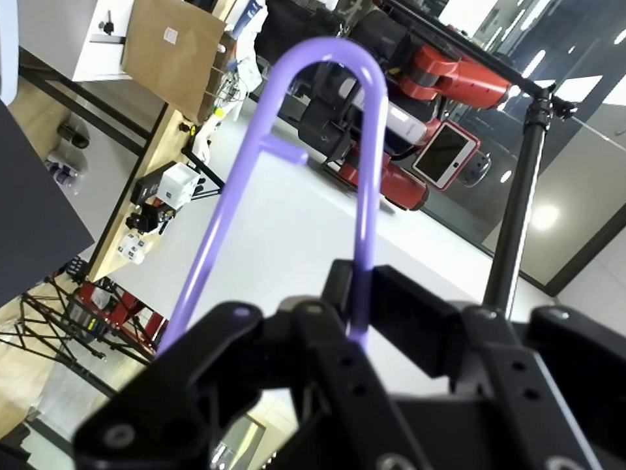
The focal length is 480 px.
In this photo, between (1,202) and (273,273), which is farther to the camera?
(273,273)

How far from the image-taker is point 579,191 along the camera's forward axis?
10.278 ft

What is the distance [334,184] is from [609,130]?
206.2 centimetres

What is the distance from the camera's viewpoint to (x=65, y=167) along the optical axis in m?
2.28

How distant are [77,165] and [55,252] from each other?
5.427ft

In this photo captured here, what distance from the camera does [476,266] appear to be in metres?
2.55

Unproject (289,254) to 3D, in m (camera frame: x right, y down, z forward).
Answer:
(-0.114, 0.093, 2.230)

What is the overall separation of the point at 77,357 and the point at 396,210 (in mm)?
2761

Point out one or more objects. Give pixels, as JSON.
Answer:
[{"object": "purple hanger", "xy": [367, 196]}]

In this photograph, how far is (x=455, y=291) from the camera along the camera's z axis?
2.05 metres

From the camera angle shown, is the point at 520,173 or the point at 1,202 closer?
the point at 520,173

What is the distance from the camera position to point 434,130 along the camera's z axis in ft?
7.35

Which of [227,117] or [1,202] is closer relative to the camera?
[1,202]

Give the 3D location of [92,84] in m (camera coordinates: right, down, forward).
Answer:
(-0.984, -0.671, 2.068)

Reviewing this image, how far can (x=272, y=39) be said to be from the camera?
1.82 metres

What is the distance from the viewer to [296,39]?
177.4cm

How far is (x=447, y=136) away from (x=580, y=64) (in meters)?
2.58

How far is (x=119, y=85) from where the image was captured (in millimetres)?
2070
